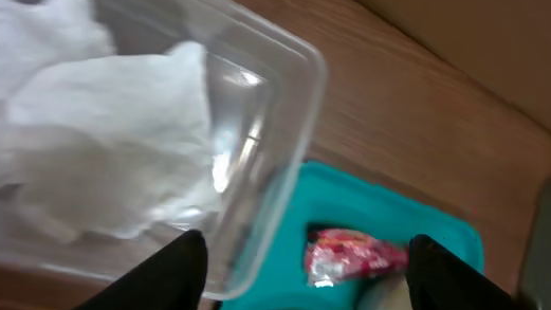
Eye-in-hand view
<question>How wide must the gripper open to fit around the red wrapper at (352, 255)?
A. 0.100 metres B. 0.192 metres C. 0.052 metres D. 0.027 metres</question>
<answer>C</answer>
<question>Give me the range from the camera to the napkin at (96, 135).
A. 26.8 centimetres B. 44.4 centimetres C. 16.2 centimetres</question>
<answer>A</answer>
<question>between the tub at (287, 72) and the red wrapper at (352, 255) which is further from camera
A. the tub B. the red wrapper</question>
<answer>B</answer>
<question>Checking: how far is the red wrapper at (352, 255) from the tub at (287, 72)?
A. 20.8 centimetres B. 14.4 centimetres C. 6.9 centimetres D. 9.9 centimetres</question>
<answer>A</answer>
